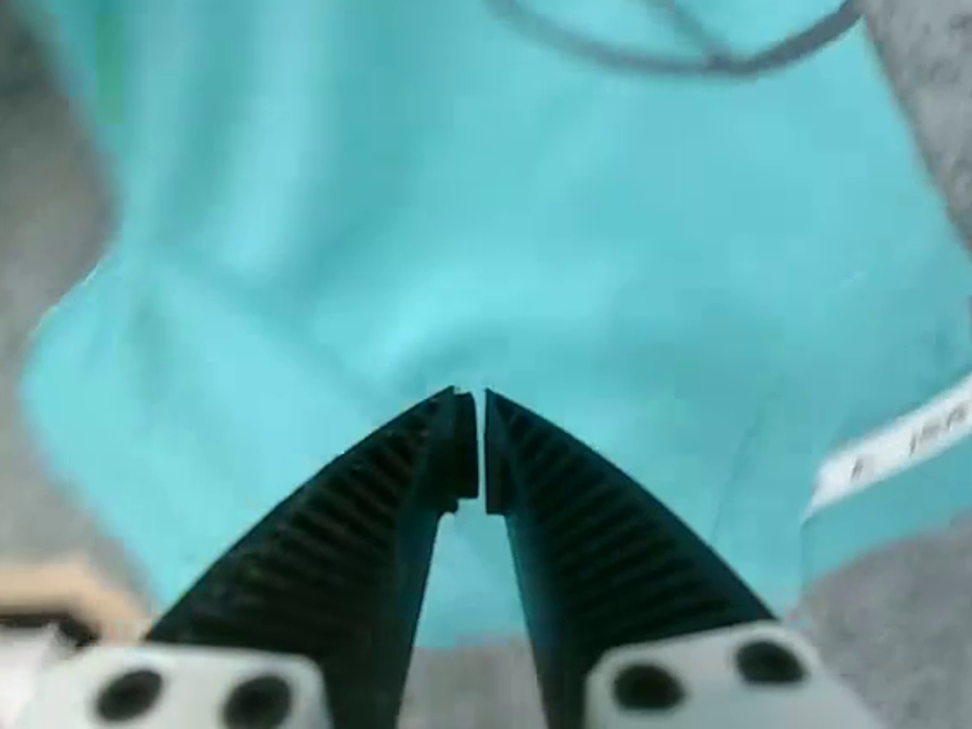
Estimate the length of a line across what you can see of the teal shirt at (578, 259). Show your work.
True span ~ 19.1 cm
Endpoints: (104, 259), (971, 259)
Span in the image = 971 - 104 = 867 px
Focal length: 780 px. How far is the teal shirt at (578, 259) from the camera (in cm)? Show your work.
Distance from the camera = focal length * true span / span in the image = 780 * 19.1 / 867 = 17.2 cm
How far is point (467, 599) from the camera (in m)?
0.214
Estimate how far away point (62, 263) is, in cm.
17.5
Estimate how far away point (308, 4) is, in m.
0.152
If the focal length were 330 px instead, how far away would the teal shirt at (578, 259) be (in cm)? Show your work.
Distance from the camera = focal length * true span / span in the image = 330 * 19.1 / 867 = 7.3 cm
